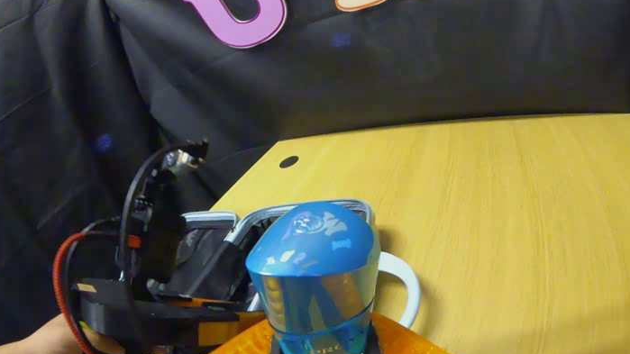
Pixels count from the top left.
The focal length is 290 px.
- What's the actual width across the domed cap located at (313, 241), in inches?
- 1.4 inches wide.
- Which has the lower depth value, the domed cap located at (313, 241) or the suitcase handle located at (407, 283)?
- It looks like the domed cap is nearer.
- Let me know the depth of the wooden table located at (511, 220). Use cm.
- It's roughly 35.9 centimetres from the lens.
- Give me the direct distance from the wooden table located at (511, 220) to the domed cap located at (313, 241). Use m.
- About 0.392 metres apart.
